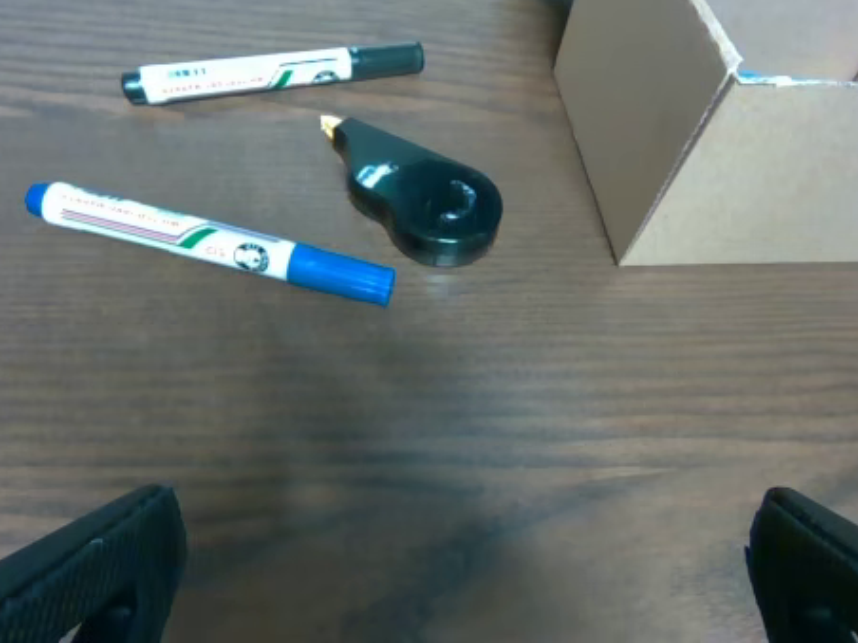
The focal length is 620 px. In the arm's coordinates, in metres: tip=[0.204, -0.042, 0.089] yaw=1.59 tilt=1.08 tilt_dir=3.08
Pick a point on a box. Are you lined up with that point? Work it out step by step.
Box: pixel (813, 101)
Spot straight below the gripper: (402, 622)
Gap right in the image ≈ 0.115 m
Gap up in the image ≈ 0.137 m
Image right, in the arm's axes = (cos(yaw), sin(yaw)) = (cos(1.59), sin(1.59)) = (-0.019, 1.000)
Image up, in the arm's axes = (-sin(yaw), cos(yaw)) = (-1.000, -0.019)
Move = gap right × image right + gap up × image up = 0.115 × (-0.019, 1.000) + 0.137 × (-1.000, -0.019) = (-0.139, 0.112) m
Target = tip + move = (0.204, -0.042) + (-0.139, 0.112) = (0.065, 0.070) m
Distance to move = √((-0.139)² + 0.112²) = 0.179 m
Lined up (within 0.02 m)? 0.179 ≥ 0.02, so no
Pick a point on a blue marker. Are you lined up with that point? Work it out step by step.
Blue marker: pixel (112, 217)
Spot straight below the gripper: (402, 622)
Gap right in the image ≈ -0.116 m
Gap up in the image ≈ 0.127 m
Image right, in the arm's axes = (cos(yaw), sin(yaw)) = (cos(1.59), sin(1.59)) = (-0.019, 1.000)
Image up, in the arm's axes = (-sin(yaw), cos(yaw)) = (-1.000, -0.019)
Move = gap right × image right + gap up × image up = -0.116 × (-0.019, 1.000) + 0.127 × (-1.000, -0.019) = (-0.125, -0.118) m
Target = tip + move = (0.204, -0.042) + (-0.125, -0.118) = (0.079, -0.160) m
Distance to move = √((-0.125)² + (-0.118)²) = 0.172 m
Lined up (within 0.02 m)? 0.172 ≥ 0.02, so no
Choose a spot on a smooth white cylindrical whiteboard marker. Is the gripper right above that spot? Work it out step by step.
Smooth white cylindrical whiteboard marker: pixel (160, 84)
Spot straight below the gripper: (402, 622)
Gap right in the image ≈ -0.120 m
Gap up in the image ≈ 0.205 m
Image right, in the arm's axes = (cos(yaw), sin(yaw)) = (cos(1.59), sin(1.59)) = (-0.019, 1.000)
Image up, in the arm's axes = (-sin(yaw), cos(yaw)) = (-1.000, -0.019)
Move = gap right × image right + gap up × image up = -0.120 × (-0.019, 1.000) + 0.205 × (-1.000, -0.019) = (-0.203, -0.124) m
Target = tip + move = (0.204, -0.042) + (-0.203, -0.124) = (0.001, -0.166) m
Distance to move = √((-0.203)² + (-0.124)²) = 0.238 m
Lined up (within 0.02 m)? 0.238 ≥ 0.02, so no
